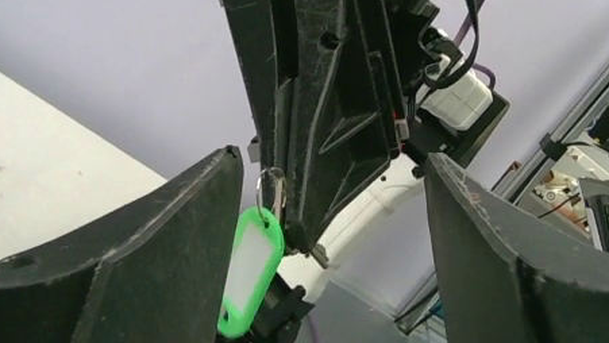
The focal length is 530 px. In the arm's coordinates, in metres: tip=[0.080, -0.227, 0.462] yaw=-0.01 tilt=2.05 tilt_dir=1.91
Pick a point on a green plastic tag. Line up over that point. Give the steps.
Green plastic tag: at (259, 242)
Where the gripper would land: (249, 273)
Offset right in the image ≈ -0.002 m
Offset up in the image ≈ 0.008 m
Image right, in the arm's axes = (cos(yaw), sin(yaw)) = (cos(-0.01), sin(-0.01)) = (1.000, -0.010)
Image up, in the arm's axes = (-sin(yaw), cos(yaw)) = (0.010, 1.000)
Move = offset right * image right + offset up * image up = -0.002 * (1.000, -0.010) + 0.008 * (0.010, 1.000) = (-0.002, 0.008) m
Target = tip + move = (0.080, -0.227) + (-0.002, 0.008) = (0.078, -0.219) m
Distance to move = sqrt((-0.002)^2 + 0.008^2) = 0.008 m
Lined up already (within 0.02 m)? 0.008 < 0.02, so yes
